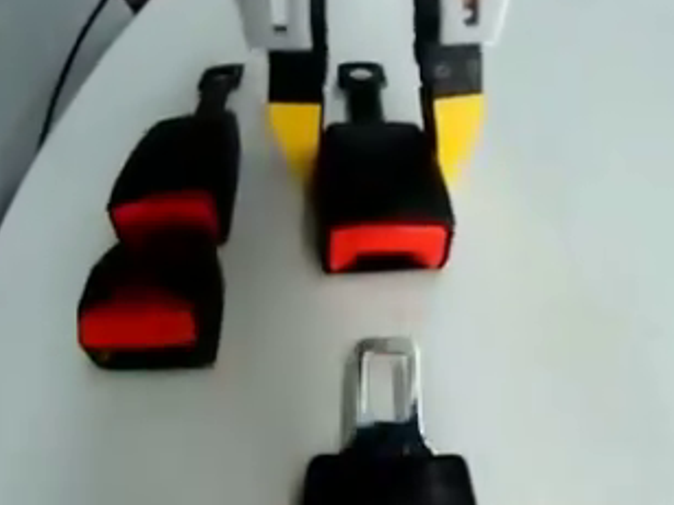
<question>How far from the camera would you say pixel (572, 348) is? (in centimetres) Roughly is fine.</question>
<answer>16 centimetres</answer>
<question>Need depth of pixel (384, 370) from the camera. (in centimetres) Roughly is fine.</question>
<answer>15 centimetres</answer>
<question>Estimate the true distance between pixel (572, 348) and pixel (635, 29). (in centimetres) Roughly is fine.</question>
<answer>42 centimetres</answer>
